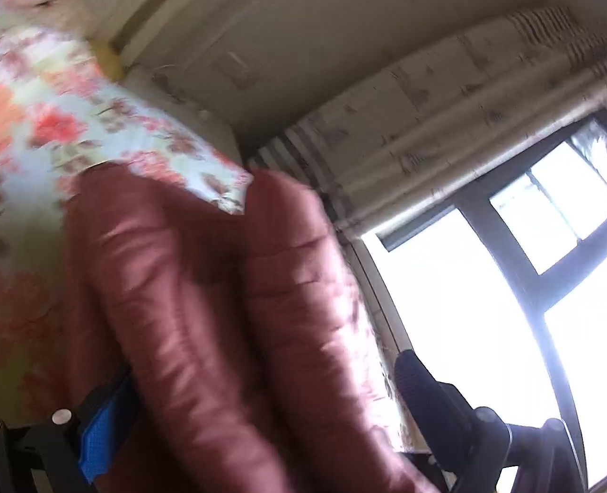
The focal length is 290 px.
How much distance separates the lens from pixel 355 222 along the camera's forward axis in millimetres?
858

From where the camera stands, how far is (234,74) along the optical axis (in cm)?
102.1

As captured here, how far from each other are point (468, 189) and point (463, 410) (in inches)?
53.38

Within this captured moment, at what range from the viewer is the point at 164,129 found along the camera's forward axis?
41.5 cm

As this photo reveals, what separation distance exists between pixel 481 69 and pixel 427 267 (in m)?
0.918

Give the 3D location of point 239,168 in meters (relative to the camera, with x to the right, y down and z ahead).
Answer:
(-0.129, -0.161, 0.576)

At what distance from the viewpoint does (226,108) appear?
1.126m

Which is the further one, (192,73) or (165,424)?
(192,73)

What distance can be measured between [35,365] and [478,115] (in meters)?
1.152

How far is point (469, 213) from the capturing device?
1.152 meters

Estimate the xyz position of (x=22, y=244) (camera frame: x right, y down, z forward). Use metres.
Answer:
(-0.205, -0.008, 0.141)

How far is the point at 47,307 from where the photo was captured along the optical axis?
13.9 cm

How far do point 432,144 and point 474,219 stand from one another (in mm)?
470

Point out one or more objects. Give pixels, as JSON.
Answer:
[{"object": "bright dark-framed window", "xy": [515, 290]}]

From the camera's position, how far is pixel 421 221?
1.254 meters

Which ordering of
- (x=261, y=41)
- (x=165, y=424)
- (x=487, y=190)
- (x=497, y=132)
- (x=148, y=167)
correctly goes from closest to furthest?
(x=165, y=424)
(x=148, y=167)
(x=497, y=132)
(x=261, y=41)
(x=487, y=190)

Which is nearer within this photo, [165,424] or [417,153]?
[165,424]

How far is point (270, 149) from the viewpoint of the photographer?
1083 mm
